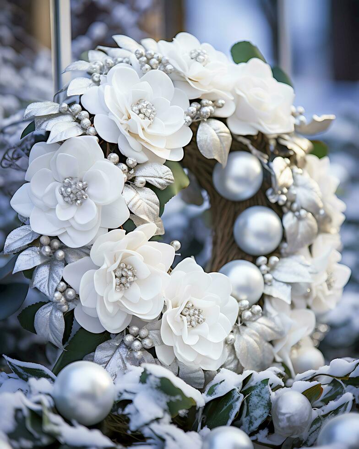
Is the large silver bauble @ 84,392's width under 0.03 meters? Nope
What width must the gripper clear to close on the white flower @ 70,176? Roughly 11.6 centimeters
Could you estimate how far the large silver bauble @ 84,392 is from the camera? Roughly 63.5 centimeters
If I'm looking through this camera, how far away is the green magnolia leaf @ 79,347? Roughly 74.8 centimeters
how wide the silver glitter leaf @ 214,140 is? Roughly 4.0 centimeters
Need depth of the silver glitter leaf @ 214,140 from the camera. Roughly 80.2 centimeters
